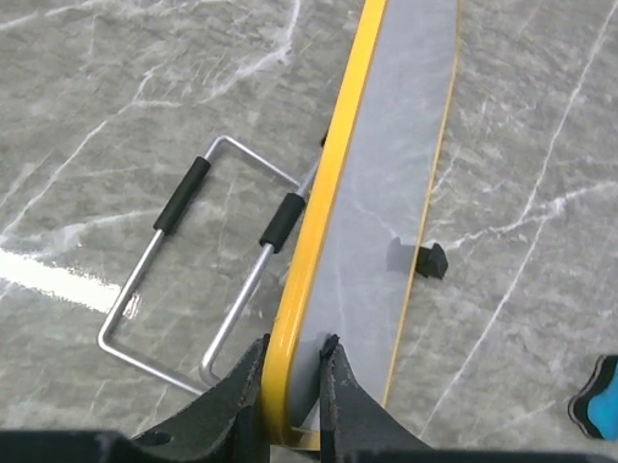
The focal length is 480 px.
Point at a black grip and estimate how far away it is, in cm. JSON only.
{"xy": [170, 216], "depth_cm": 28.8}
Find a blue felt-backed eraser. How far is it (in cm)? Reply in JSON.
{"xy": [600, 406], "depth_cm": 36.7}
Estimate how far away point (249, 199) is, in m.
0.316
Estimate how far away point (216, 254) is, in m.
0.302
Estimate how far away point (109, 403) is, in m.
0.268
